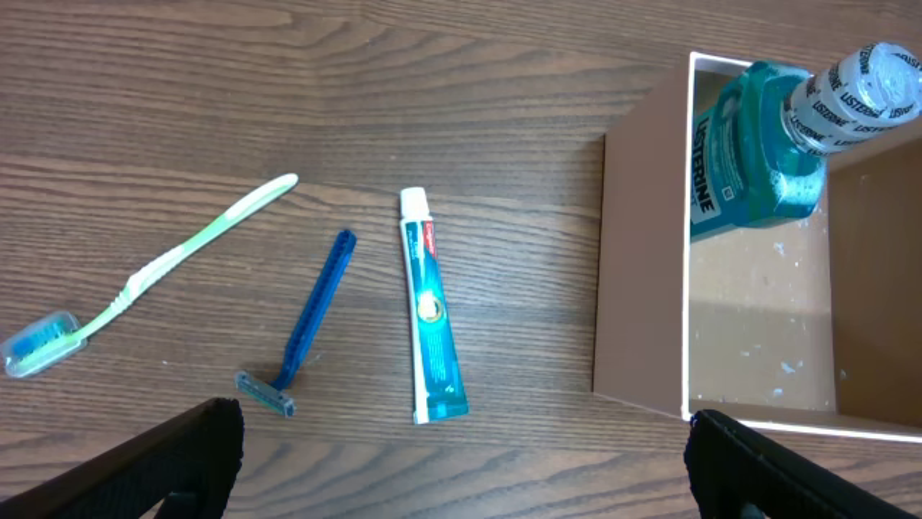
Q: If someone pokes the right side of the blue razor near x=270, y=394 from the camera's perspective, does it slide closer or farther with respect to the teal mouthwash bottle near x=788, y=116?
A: Farther
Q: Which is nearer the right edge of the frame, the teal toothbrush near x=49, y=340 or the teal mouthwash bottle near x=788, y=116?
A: The teal mouthwash bottle
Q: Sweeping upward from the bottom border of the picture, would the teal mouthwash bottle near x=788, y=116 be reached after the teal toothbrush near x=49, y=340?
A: Yes
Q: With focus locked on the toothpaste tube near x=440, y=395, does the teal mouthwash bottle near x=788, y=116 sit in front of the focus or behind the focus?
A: In front of the focus
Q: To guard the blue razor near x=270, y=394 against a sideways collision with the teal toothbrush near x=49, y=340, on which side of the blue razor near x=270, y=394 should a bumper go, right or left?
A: Left
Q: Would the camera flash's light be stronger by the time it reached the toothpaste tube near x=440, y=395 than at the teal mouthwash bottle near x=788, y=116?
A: No
